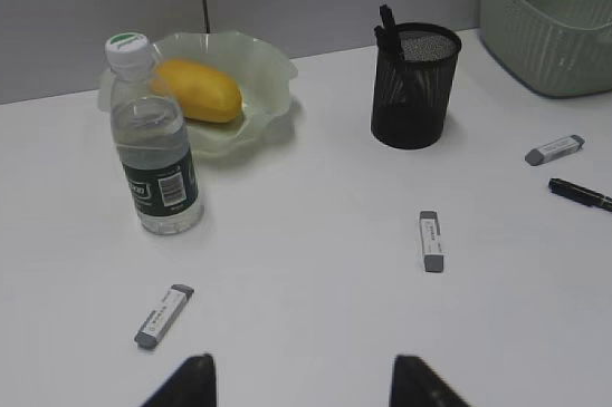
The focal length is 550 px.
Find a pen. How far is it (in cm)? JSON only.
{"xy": [573, 192], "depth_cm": 52.4}
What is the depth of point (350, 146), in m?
0.59
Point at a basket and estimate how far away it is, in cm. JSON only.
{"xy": [565, 47], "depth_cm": 58.6}
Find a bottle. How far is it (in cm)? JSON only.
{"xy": [146, 119], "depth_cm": 42.6}
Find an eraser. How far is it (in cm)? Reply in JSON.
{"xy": [429, 217], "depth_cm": 50.1}
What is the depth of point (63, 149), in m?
0.60
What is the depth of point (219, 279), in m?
0.47
